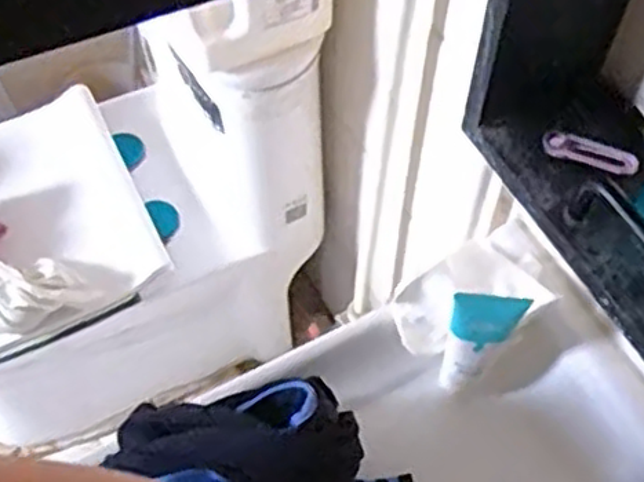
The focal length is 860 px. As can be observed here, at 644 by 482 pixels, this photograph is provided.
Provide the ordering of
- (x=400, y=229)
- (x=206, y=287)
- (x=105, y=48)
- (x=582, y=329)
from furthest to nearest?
(x=105, y=48)
(x=206, y=287)
(x=400, y=229)
(x=582, y=329)

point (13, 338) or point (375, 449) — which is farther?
point (13, 338)

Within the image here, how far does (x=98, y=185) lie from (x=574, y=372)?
0.806m

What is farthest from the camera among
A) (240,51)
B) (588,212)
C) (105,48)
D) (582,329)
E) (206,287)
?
(105,48)

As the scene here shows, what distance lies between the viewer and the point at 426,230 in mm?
1054

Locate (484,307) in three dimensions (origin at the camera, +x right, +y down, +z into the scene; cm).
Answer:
(12.5, 5.1, 65.2)

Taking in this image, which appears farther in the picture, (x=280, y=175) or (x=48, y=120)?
(x=48, y=120)

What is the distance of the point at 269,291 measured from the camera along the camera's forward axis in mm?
1332

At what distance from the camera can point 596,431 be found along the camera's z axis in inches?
28.00

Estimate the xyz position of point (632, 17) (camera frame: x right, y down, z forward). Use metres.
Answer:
(0.186, -0.135, 0.507)

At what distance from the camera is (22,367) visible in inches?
47.48

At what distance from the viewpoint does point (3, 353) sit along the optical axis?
1145 millimetres

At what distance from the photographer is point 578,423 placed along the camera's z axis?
0.719 meters

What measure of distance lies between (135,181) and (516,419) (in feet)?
2.504

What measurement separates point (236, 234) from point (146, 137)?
0.247 metres

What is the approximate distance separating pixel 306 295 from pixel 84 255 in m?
0.347

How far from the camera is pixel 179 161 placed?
128.0 cm

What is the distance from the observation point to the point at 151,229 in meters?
1.266

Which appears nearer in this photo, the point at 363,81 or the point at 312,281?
the point at 363,81

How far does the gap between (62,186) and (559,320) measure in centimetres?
81.1

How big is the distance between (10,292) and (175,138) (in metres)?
0.349

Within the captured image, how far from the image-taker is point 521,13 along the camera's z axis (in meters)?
0.465

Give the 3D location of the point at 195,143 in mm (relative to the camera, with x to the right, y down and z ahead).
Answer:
(-185, -142, 1263)
